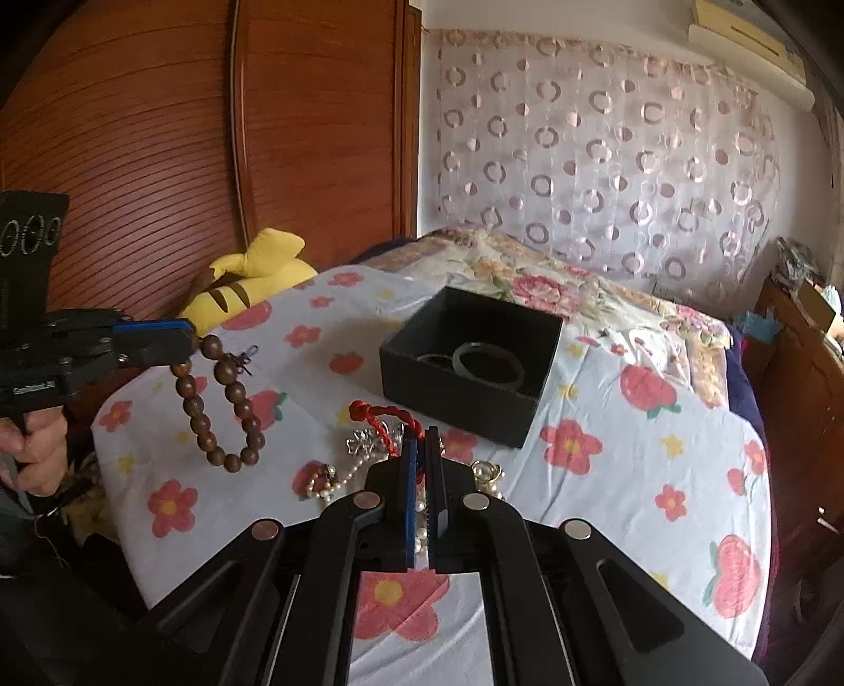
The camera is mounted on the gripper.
dist the black box at column 455, row 317 to the flowered sheet at column 622, row 448 - 8.3 inches
width across the black box - 5.6 inches
farther one between the black box and the flowered sheet at column 622, row 448 - the black box
